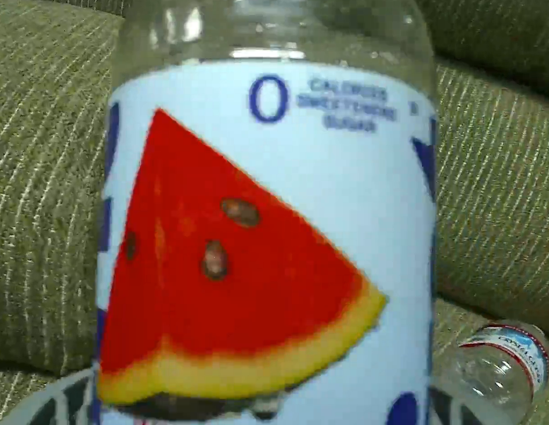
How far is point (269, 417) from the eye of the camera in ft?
0.194

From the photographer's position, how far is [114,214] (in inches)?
2.89

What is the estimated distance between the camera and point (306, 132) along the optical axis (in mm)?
65

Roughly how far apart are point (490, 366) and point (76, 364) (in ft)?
0.840

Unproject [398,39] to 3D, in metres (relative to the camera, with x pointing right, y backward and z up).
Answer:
(0.022, -0.077, 0.030)

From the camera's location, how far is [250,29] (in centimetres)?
6.9

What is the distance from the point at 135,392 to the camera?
6.4cm

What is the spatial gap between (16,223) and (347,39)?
0.544ft

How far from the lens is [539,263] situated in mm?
374

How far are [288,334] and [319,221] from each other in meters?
0.017

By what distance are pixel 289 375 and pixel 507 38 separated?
1.334 ft

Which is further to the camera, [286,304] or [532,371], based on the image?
[532,371]

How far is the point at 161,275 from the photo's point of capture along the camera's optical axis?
6.4 centimetres

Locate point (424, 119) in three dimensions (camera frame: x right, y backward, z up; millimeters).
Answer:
(27, -79, 17)

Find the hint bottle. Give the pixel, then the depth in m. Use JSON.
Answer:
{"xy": [263, 306], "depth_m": 0.061}

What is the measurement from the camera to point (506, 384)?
272mm

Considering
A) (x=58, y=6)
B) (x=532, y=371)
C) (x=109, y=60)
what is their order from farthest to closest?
(x=58, y=6), (x=109, y=60), (x=532, y=371)

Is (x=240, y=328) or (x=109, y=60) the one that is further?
(x=109, y=60)
